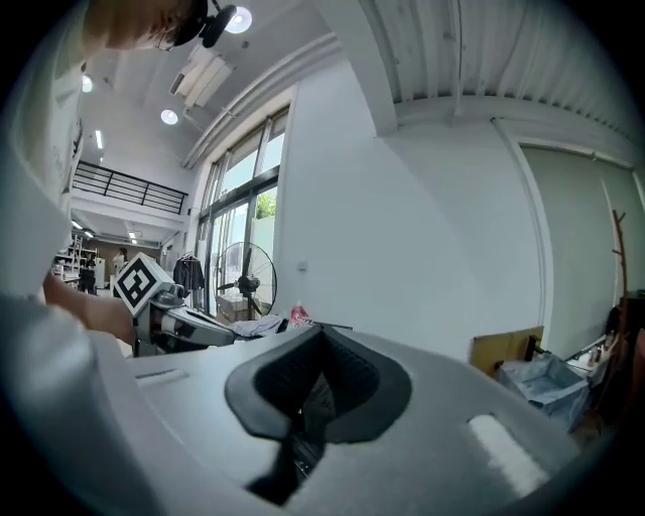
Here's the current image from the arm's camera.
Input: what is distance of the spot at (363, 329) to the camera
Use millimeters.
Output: Close to 1022 mm.
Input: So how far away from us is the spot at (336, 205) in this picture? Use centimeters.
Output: Roughly 123.6 cm.
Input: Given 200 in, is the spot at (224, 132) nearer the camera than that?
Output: Yes
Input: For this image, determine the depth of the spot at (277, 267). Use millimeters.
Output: About 1480 mm from the camera.
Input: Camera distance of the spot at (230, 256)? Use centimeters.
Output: The camera is 248.5 cm from the spot at (230, 256).
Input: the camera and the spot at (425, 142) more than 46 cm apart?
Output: Yes
